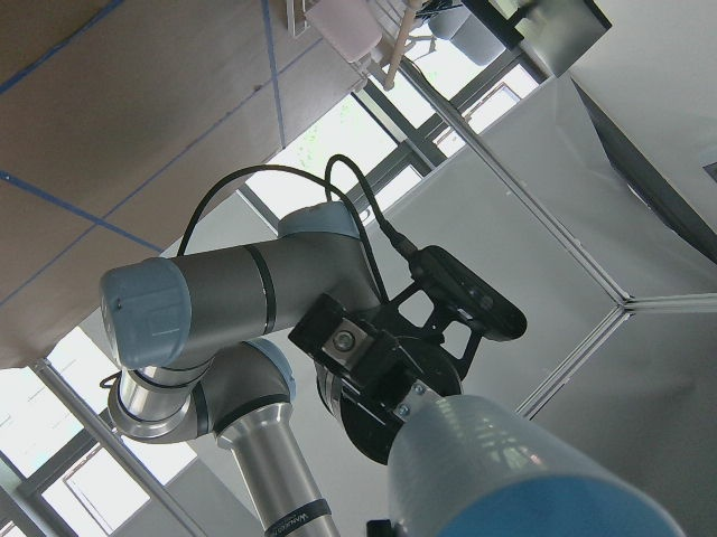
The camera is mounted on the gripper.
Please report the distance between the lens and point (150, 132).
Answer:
I'd say 0.773 meters.
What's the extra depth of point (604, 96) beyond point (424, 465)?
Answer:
Just about 2.622 meters.
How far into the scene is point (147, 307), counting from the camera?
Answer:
About 0.344 meters from the camera.
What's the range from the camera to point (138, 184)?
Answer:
It's about 0.881 meters away.
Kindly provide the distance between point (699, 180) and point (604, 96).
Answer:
approx 0.646 meters
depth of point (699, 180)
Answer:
Approximately 2.637 meters.
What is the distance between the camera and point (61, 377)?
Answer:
Roughly 1.206 meters from the viewpoint.
